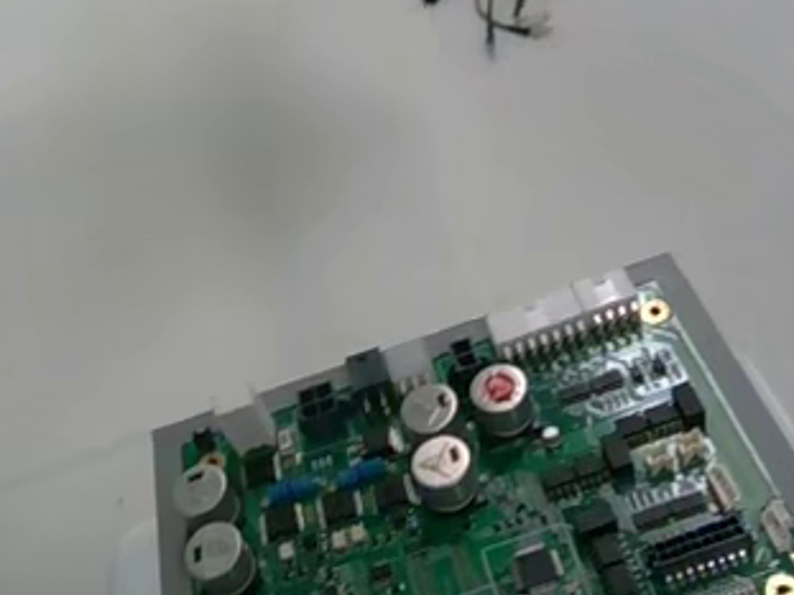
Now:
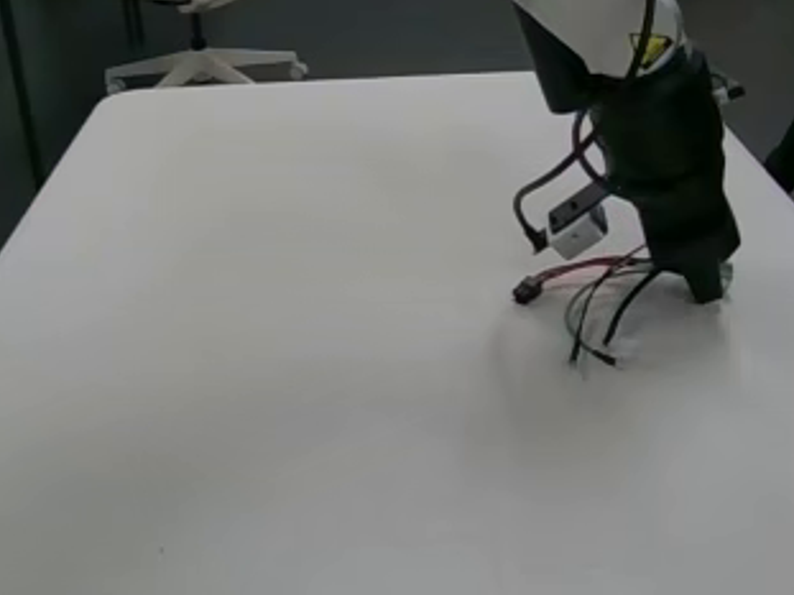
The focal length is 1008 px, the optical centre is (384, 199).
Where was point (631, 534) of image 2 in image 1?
[566, 186]
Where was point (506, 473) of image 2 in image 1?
[445, 164]
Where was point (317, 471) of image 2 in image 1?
[274, 212]
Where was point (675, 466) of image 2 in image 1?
[596, 113]
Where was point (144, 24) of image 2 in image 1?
out of view
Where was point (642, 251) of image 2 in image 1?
out of view
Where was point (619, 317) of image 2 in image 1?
out of view
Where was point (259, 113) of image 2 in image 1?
out of view
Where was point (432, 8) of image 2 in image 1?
out of view
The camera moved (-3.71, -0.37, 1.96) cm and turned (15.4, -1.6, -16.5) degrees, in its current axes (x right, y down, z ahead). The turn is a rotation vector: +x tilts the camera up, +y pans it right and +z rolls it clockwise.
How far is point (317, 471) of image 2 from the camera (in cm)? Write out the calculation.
Match in image 1: (274, 212)
Lens distortion: small
Corrected for the turn = (274, 212) rotated by (-15.4, 1.6, 16.5) degrees = (260, 457)
Disparity in x = 260 − 317 = -57 px
Pixels from centre = 260 − 384 = -124 px
Depth = (focal length × move right − pixels from centre × move ahead) ÷ disparity = (1008 × (-3.71) − (-124) × 1.96) ÷ (-57) = (-3739.68 − (-243.04)) ÷ (-57) = -3496.64 ÷ (-57) = 61.3 cm
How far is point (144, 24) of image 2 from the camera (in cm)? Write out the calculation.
Match in image 1: out of view, so can't triangulate
Estimated depth ≈ 414.5 cm
